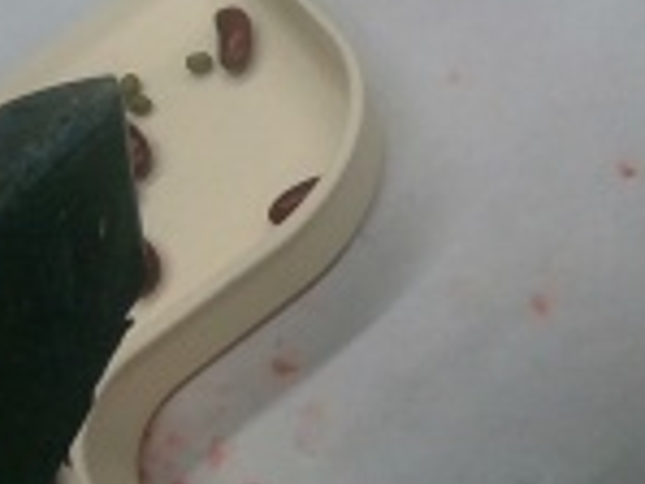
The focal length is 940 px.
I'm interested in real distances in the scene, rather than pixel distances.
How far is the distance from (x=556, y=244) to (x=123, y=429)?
79 millimetres

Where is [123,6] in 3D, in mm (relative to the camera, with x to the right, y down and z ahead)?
(-46, -56, 227)

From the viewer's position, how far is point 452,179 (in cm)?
17.1

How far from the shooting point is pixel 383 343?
16.0 cm

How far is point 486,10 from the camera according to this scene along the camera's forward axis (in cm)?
18.8

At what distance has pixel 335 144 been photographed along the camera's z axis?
0.605 ft

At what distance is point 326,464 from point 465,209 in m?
0.050

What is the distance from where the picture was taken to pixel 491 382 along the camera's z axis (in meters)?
0.149

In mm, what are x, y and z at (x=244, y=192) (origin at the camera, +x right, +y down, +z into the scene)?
(-14, -10, 187)

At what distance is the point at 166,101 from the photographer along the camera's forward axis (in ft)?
0.678

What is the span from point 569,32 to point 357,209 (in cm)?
5.5

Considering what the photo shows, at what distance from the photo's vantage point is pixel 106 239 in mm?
101

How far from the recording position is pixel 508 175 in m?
0.167

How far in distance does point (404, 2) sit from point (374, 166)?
1.80 inches

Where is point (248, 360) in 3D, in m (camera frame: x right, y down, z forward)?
(-0.012, 0.021, 0.168)

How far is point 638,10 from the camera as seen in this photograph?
0.571ft

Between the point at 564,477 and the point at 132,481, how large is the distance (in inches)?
2.81
